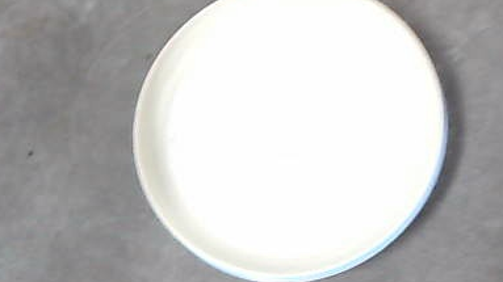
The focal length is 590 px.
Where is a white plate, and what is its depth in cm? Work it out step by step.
Location: (290, 120)
Opposite edges: (179, 241), (401, 19)
Size in pixels = √((401 − 179)² + (241 − 19)²) = 314 px
Physical size ≈ 20.3 cm
Depth = focal length × physical size ÷ size in pixels = 590 × 20.3 ÷ 314 = 38.1 cm
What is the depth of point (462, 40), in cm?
40.0
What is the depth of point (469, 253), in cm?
35.8
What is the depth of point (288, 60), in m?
0.42
